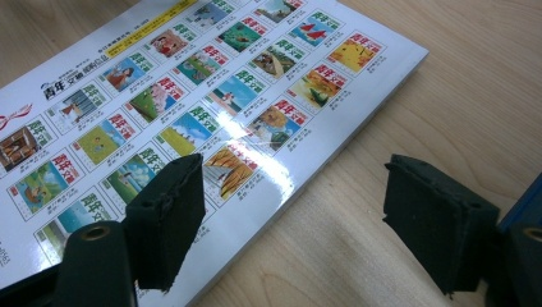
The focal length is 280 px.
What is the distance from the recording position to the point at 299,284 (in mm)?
135

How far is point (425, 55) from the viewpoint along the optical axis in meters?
0.171

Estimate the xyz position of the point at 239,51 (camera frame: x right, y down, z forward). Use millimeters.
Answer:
(-20, -66, 181)

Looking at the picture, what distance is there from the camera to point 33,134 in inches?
6.41

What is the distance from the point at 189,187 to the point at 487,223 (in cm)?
7.6

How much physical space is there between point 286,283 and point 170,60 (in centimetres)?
15.1

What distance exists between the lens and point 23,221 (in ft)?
0.458

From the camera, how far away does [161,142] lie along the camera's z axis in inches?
6.09

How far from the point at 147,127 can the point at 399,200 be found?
0.136 meters

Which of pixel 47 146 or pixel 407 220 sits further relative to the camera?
pixel 47 146

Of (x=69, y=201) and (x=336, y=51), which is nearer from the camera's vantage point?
(x=69, y=201)

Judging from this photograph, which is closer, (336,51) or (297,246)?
(297,246)

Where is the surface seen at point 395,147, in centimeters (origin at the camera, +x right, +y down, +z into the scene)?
(7.4, -0.3, 16.3)

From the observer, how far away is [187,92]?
169 mm

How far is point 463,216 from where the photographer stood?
0.210 ft

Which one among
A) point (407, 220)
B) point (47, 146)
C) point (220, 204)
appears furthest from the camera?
point (47, 146)

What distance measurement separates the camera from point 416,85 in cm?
18.2

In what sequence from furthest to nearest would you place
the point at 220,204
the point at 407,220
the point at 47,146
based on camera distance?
the point at 47,146 > the point at 220,204 > the point at 407,220

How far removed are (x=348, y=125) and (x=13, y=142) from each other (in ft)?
0.635

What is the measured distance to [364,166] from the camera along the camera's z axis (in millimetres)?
159

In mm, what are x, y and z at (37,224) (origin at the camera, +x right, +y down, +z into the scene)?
(-117, 36, 139)

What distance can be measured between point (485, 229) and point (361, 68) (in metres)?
0.126

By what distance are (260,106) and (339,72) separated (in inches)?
2.10
